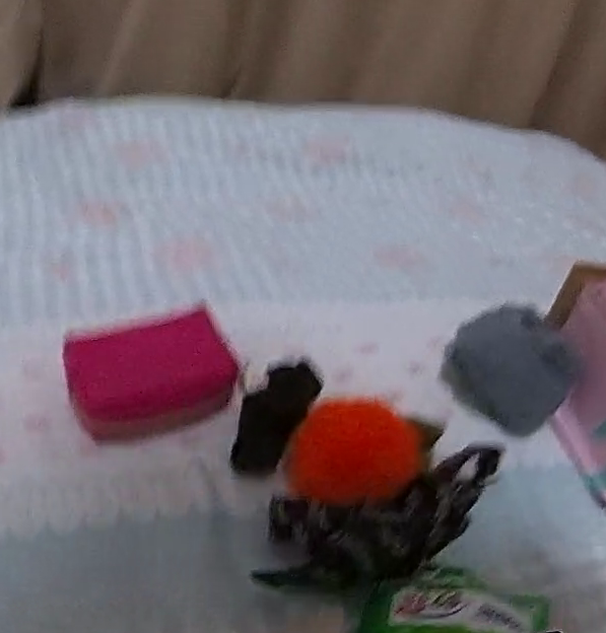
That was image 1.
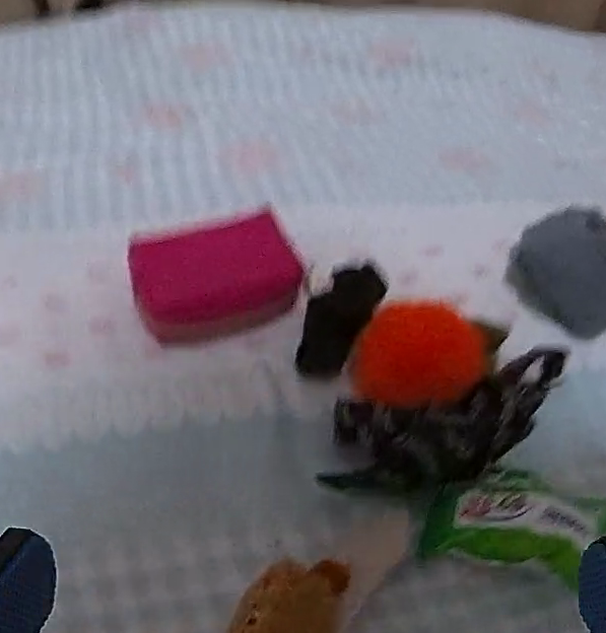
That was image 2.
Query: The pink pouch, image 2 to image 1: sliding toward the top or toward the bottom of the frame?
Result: toward the bottom
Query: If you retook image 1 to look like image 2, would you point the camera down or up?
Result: down
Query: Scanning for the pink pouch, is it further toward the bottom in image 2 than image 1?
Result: no
